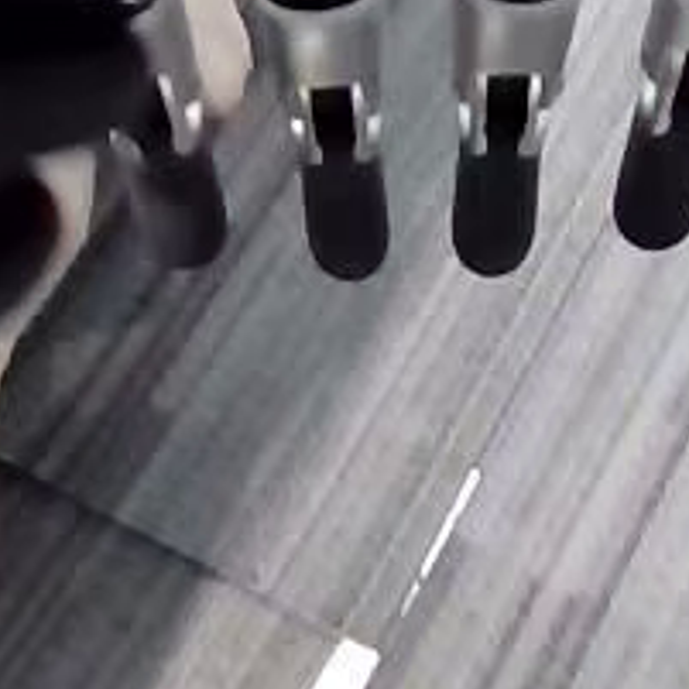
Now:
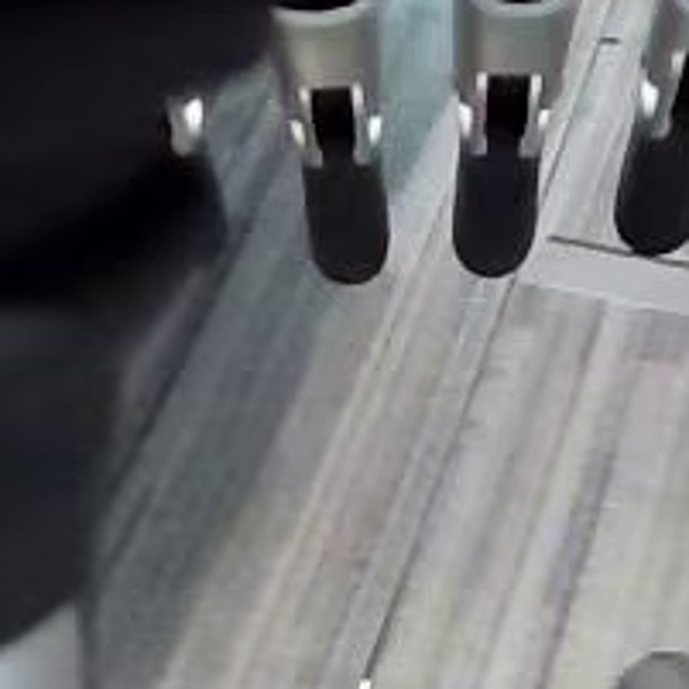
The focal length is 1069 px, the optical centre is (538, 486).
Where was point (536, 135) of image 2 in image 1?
on the gripper
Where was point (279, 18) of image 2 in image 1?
on the gripper
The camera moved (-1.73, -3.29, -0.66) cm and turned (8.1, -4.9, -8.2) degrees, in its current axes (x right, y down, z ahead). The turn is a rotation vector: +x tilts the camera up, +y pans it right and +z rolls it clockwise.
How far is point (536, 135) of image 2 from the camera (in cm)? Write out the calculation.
Same point in image 1: it moves with the camera, so can't triangulate
Estimated depth ≈ 17.0 cm
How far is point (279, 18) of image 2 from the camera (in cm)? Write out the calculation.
Same point in image 1: it moves with the camera, so can't triangulate
Estimated depth ≈ 13.0 cm
